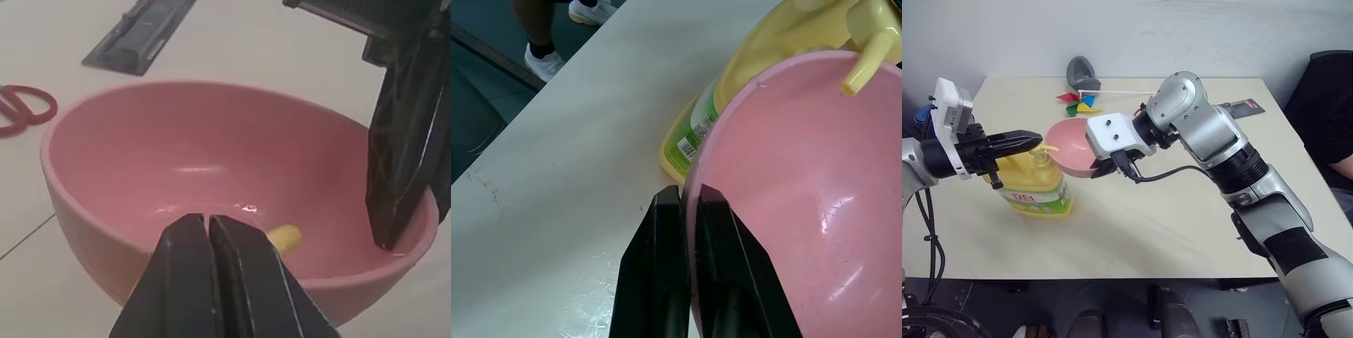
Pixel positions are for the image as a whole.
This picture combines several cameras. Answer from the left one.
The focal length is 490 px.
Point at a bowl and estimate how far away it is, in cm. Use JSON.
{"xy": [212, 157], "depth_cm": 22.2}
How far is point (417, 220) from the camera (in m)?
0.151
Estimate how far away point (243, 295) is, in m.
0.067
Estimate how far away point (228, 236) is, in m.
0.080
